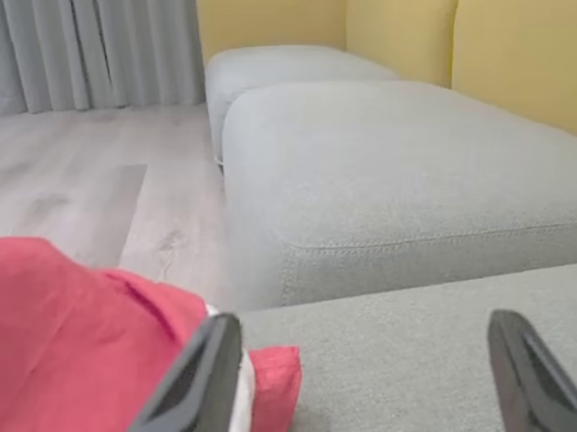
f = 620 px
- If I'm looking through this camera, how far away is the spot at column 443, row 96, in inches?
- Around 51.6 in.
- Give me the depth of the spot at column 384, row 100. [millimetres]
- 1255 mm or so.
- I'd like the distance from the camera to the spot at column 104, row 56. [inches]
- Estimated at 138.1 in.
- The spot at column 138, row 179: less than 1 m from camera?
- no
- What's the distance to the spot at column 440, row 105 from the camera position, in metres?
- It's 1.199 m away.
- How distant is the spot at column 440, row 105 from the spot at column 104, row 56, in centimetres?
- My estimate is 269.7 cm.
